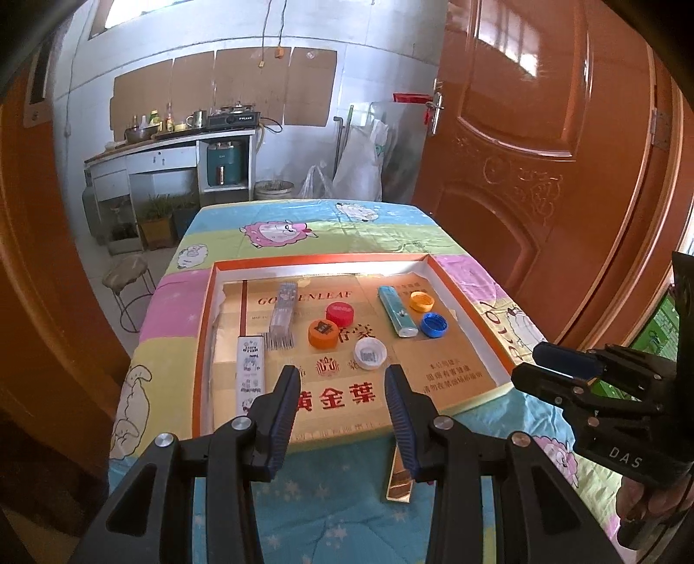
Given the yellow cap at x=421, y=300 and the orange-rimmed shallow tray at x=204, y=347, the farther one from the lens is the yellow cap.
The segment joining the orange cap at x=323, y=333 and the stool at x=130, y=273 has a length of 44.0 inches.
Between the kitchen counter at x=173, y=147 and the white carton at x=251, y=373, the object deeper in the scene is the kitchen counter.
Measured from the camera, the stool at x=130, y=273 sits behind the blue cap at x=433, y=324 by 23.3 inches.
